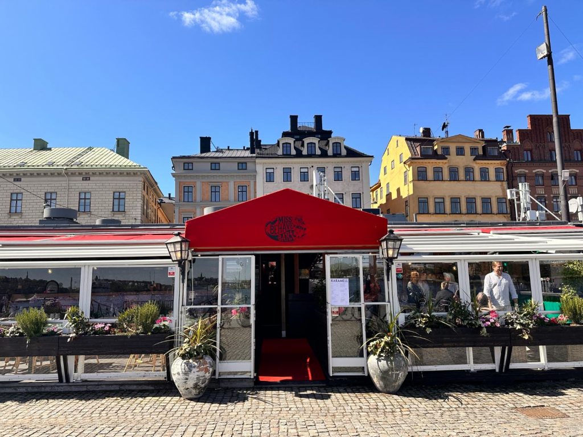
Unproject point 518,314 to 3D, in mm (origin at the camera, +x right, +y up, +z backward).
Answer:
(3648, -1543, -6188)

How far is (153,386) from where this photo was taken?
5.89 m

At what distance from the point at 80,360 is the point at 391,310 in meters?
4.98

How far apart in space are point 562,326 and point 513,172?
34.0 meters

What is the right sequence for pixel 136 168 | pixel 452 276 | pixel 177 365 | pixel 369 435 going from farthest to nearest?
pixel 136 168 → pixel 452 276 → pixel 177 365 → pixel 369 435

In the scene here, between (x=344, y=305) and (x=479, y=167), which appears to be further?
(x=479, y=167)

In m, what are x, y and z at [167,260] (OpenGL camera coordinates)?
(-2.08, -0.71, -6.42)

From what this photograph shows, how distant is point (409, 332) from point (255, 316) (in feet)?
8.04

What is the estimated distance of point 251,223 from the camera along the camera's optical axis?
6.25 metres

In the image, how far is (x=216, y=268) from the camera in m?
6.46

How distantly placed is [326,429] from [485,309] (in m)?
3.64

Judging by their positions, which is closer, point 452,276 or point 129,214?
point 452,276

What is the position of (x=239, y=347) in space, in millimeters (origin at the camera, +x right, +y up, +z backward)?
(-816, -2041, -6090)

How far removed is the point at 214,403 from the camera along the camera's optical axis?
17.5 feet

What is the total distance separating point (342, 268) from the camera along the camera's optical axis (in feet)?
20.9

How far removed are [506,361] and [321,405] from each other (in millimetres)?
3207

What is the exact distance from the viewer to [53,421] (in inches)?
187

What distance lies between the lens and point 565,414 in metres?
4.81

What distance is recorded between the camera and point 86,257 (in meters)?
6.27

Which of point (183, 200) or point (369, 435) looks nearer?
point (369, 435)

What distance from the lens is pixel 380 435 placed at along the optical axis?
434 cm

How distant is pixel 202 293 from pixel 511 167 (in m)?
36.6

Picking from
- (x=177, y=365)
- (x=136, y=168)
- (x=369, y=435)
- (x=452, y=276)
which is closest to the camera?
(x=369, y=435)
